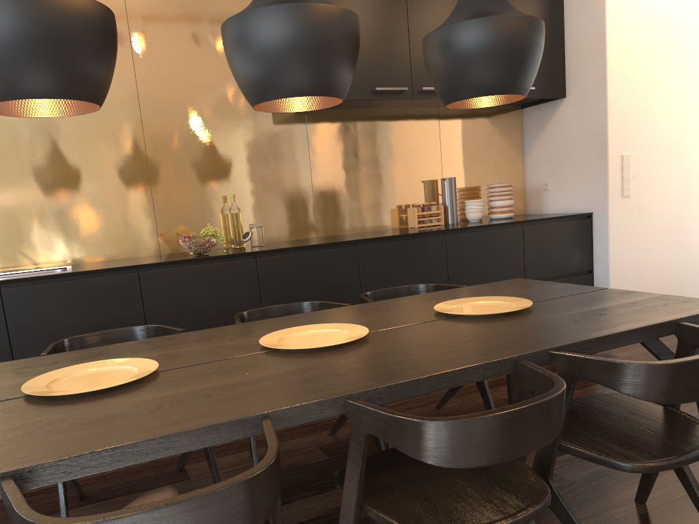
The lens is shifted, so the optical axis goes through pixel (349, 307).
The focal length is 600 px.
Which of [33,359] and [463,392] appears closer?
[33,359]

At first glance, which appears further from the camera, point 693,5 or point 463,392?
point 693,5

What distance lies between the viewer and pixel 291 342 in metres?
1.95

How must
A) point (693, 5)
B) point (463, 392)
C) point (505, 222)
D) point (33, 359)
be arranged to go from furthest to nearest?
point (693, 5) > point (505, 222) > point (463, 392) > point (33, 359)

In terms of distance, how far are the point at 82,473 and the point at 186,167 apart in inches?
117

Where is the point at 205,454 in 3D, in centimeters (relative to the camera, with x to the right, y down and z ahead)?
(-58, 59, 242)

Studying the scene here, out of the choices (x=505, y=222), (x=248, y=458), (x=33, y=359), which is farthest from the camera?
(x=505, y=222)

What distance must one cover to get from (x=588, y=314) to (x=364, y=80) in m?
2.38

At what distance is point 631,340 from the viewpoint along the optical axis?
1.74 metres

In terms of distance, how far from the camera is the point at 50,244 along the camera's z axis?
3555mm

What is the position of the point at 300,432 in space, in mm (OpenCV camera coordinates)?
(-247, 627, 3012)

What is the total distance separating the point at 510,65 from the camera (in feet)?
6.33

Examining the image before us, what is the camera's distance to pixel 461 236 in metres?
3.92

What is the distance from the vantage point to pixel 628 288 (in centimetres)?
441

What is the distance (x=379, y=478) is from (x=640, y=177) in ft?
12.1

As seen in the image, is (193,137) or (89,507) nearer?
(89,507)

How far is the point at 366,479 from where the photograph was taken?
1545 millimetres

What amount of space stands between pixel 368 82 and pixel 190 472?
254 cm

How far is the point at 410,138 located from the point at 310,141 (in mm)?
799

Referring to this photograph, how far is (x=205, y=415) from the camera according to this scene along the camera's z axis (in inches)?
51.5

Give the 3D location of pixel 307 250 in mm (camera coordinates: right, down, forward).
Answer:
(-244, -329, 3509)

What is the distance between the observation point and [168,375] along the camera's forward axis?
1.67 m

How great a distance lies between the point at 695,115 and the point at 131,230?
411 centimetres
